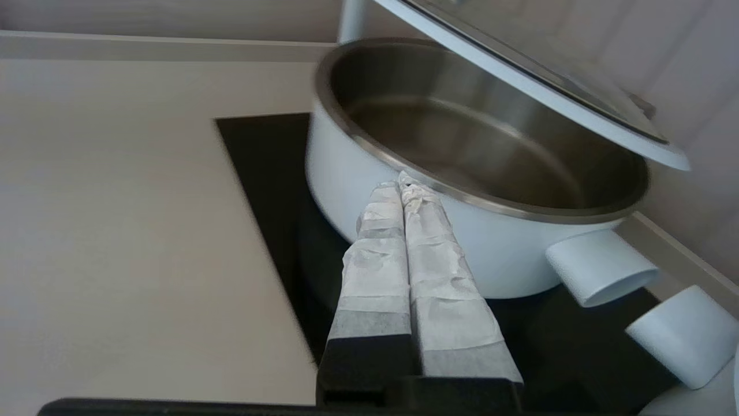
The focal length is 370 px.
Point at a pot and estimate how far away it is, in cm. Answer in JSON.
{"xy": [540, 184], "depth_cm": 44.9}
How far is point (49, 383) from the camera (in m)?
0.215
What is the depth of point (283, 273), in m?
0.305
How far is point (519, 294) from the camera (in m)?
0.324
